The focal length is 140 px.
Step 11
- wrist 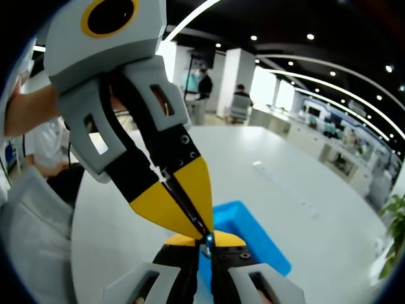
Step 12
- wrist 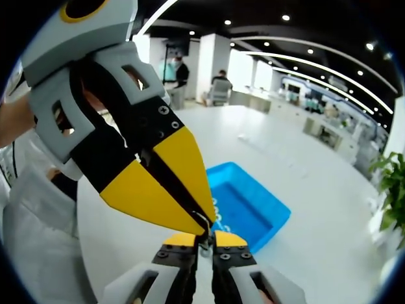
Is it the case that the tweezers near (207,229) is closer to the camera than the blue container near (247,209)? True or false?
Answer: True
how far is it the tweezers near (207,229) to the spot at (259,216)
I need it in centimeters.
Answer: 21.6
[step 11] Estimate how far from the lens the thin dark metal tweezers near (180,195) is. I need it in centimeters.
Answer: 8.1
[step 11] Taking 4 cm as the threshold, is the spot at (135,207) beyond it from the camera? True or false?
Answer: True
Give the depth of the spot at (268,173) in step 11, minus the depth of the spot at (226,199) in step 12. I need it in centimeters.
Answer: 17.2
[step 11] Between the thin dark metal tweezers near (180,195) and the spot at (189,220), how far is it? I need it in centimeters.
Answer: 1.7
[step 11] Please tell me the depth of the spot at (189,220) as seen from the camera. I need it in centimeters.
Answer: 7.5
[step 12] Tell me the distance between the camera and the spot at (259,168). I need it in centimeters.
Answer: 38.6
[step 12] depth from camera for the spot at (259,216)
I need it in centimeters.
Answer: 23.9
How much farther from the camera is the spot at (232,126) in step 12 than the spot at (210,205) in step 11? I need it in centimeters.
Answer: 58.4
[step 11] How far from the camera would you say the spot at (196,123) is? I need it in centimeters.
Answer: 229.7
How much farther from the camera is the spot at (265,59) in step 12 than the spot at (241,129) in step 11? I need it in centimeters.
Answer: 314.0
